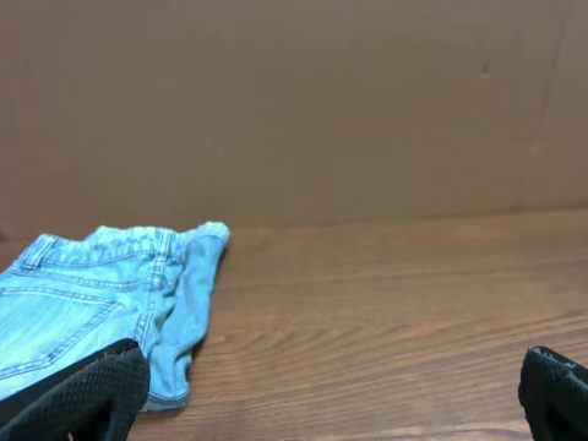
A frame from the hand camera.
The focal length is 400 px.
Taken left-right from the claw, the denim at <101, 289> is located 0.256 m to the left.
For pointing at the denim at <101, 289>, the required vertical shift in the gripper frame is down.
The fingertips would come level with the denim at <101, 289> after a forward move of 0.284 m.
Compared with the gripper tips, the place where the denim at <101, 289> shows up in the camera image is higher.
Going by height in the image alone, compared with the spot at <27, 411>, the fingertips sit higher.
